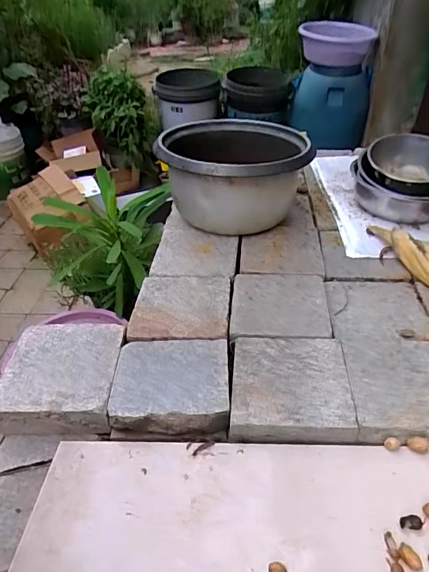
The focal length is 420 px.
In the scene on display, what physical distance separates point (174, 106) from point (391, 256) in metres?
1.60

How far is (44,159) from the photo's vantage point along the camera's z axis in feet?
6.89

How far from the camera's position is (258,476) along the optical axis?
45.0 cm

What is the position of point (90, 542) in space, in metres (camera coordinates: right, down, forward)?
(-0.123, 0.254, 0.408)

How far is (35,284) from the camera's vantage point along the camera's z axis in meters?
1.67

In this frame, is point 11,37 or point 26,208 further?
point 11,37

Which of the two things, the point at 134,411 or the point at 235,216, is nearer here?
the point at 134,411

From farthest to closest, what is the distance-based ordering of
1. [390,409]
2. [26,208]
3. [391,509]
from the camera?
[26,208] → [390,409] → [391,509]

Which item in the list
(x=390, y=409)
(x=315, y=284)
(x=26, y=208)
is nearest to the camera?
(x=390, y=409)

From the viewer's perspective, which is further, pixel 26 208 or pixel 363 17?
pixel 363 17

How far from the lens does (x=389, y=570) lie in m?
0.36

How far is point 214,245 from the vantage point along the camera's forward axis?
762mm

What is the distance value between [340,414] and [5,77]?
225.7cm

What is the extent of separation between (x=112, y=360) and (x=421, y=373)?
403mm

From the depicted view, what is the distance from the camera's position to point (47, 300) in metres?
1.58

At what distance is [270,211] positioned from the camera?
0.74m

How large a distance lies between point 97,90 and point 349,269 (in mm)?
1738

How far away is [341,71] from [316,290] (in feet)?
5.32

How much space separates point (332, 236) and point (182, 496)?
0.54 metres

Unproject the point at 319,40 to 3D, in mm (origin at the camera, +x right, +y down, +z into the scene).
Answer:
(447, -1042, 1798)

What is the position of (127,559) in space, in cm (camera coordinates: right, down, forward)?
(-8.3, 26.3, 39.4)

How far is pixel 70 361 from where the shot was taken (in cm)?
56.0

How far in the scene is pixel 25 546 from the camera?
0.41 m
